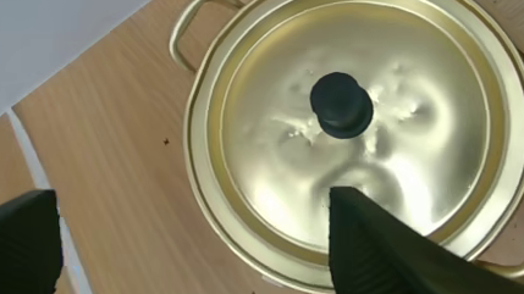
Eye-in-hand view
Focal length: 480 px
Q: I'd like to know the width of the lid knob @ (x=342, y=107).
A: approximately 0.024 metres
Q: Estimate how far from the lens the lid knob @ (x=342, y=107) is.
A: approximately 0.211 metres
